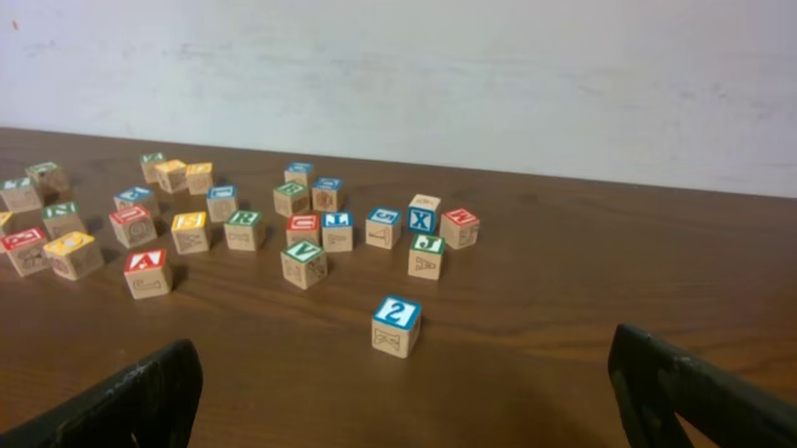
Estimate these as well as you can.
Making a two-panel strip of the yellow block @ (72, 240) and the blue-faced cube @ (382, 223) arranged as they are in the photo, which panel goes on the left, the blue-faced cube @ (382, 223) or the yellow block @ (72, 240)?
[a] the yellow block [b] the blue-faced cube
[a] the yellow block
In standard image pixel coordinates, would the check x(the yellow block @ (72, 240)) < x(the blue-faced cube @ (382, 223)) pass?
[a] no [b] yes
[b] yes
